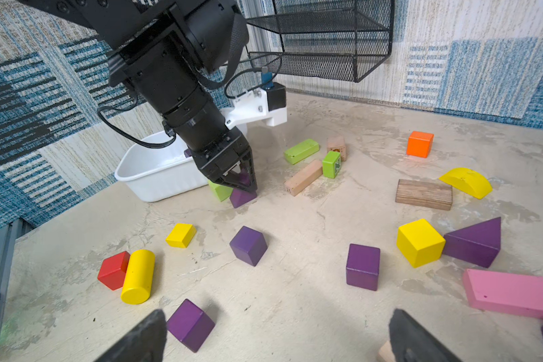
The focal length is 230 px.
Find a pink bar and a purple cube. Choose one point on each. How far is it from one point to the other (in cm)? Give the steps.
Pink bar: pixel (528, 296), depth ≈ 18.5 cm
Purple cube: pixel (191, 325), depth ≈ 21.4 cm
Gap across the image ≈ 28.9 cm
Depth gap = 21.4 - 18.5 = 2.9 cm
Straight-line distance = √(gap across the image² + depth gap²) = √(28.9² + 2.9²) = 29.0 cm
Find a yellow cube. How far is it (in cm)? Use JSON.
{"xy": [420, 241], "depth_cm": 22.4}
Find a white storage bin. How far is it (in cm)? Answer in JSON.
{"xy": [160, 174], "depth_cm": 38.0}
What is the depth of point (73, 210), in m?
0.47
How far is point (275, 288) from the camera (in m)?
0.25
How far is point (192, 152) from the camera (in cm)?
29.1
